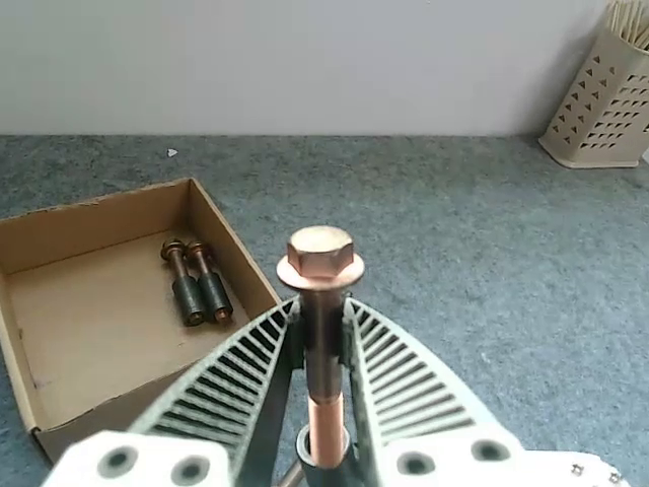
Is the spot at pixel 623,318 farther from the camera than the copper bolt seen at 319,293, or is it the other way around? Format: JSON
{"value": "spot at pixel 623,318"}

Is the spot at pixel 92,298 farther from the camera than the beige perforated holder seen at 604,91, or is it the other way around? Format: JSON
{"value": "beige perforated holder seen at 604,91"}

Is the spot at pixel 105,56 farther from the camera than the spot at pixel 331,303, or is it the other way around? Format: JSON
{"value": "spot at pixel 105,56"}

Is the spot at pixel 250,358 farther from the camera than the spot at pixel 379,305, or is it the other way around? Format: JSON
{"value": "spot at pixel 379,305"}

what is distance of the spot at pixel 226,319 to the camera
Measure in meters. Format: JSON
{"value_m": 0.333}

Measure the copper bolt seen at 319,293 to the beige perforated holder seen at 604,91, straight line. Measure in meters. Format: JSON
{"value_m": 0.594}

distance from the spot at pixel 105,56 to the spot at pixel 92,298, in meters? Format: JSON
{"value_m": 0.226}

